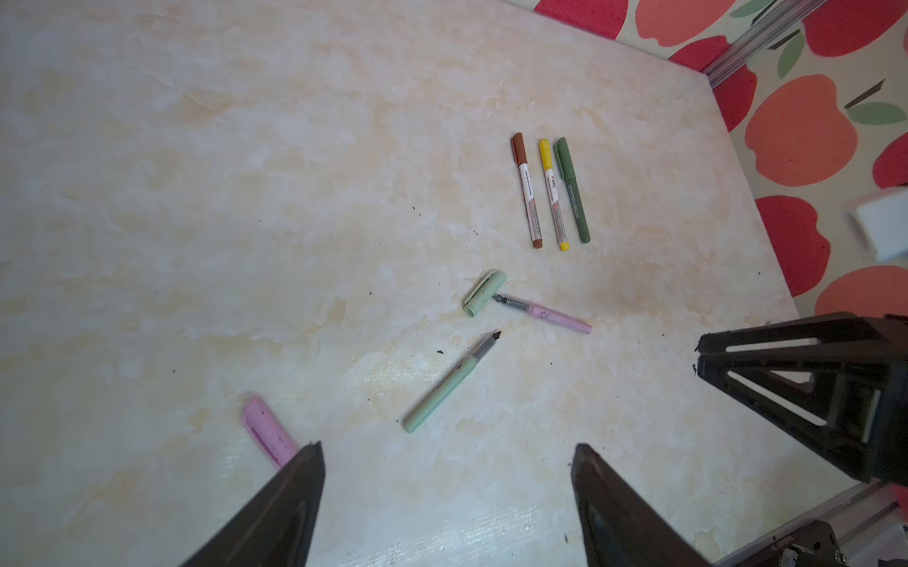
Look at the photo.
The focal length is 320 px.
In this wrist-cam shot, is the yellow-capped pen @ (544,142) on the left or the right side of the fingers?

Right.

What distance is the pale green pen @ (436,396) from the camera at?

27.6 cm.

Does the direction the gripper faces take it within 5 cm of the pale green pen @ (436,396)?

No.

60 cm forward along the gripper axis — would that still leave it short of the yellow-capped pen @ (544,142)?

No.

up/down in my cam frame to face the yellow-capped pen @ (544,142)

Up.

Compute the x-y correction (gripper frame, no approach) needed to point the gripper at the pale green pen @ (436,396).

Left: 0.6 cm, down: 12.3 cm.

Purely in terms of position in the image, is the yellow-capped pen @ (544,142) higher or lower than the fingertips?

Higher.

